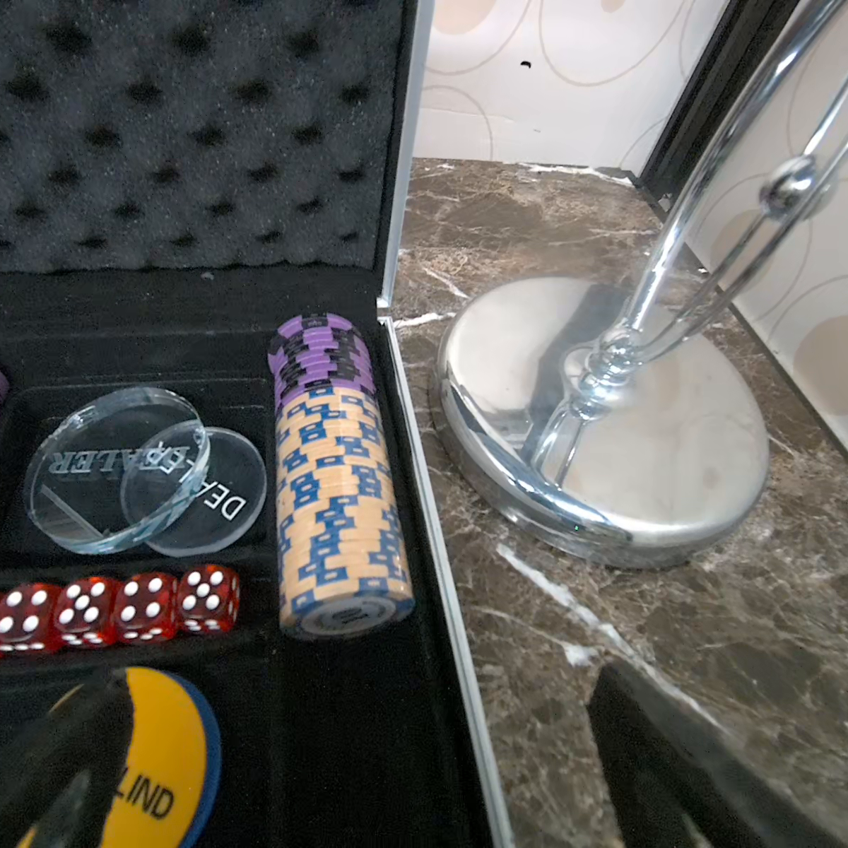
The true width of the dice at (210,587) is 1.9 centimeters.
From the look of it, the dice at (210,587) is 14.7 centimeters from the camera.
